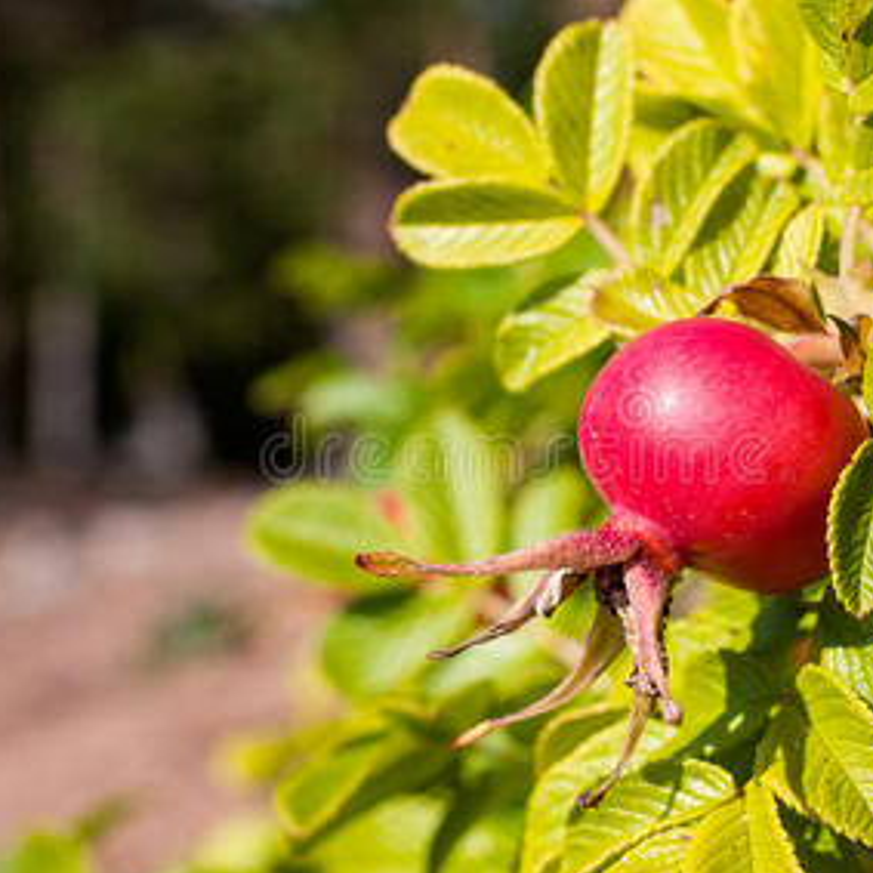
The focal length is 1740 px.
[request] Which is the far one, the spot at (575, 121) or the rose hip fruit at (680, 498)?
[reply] The spot at (575, 121) is the more distant one.
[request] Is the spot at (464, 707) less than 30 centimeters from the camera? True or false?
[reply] true
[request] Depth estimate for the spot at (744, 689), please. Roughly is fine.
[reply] That's 17 centimeters.
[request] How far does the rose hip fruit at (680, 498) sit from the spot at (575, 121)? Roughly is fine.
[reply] Somewhere around 6 centimeters.
